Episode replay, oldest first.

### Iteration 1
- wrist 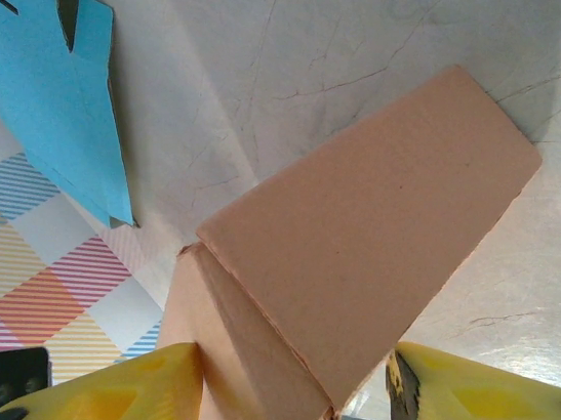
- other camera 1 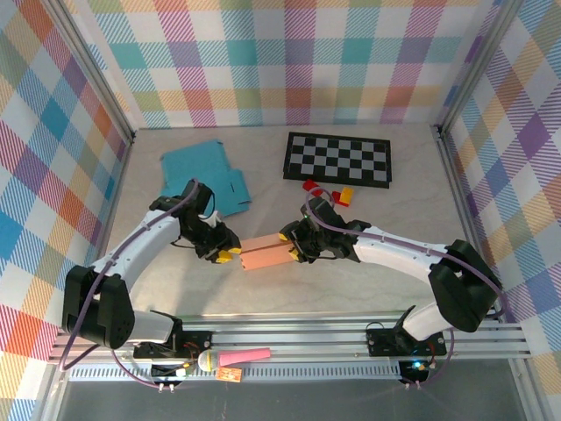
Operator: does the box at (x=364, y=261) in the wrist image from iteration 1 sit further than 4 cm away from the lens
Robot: yes

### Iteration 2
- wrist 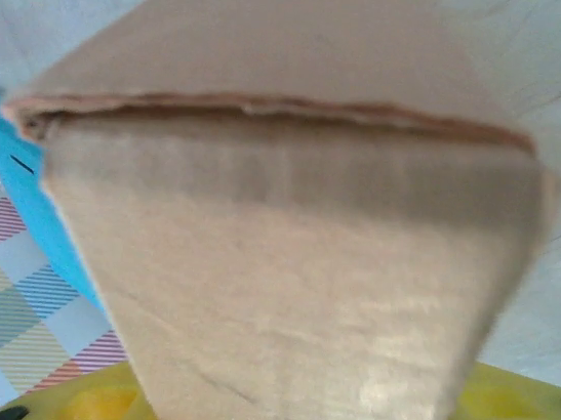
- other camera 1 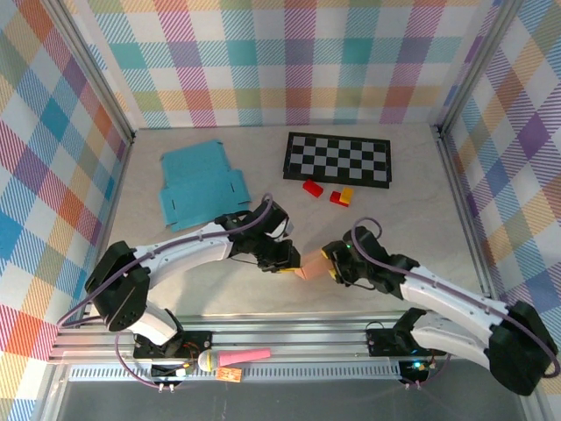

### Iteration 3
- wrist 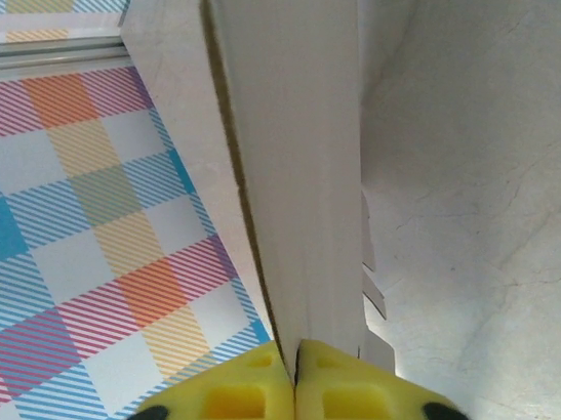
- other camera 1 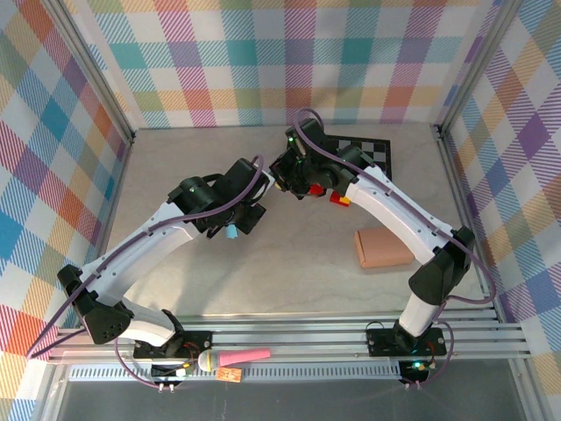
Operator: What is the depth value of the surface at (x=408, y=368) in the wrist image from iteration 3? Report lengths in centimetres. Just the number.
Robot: 45.5
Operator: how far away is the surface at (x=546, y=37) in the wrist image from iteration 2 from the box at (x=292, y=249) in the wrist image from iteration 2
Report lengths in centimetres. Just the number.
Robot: 8.7
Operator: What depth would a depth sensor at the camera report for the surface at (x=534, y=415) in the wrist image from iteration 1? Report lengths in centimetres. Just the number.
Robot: 6.0
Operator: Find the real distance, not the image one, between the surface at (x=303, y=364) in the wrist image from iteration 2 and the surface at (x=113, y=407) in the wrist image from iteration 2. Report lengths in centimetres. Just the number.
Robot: 4.1
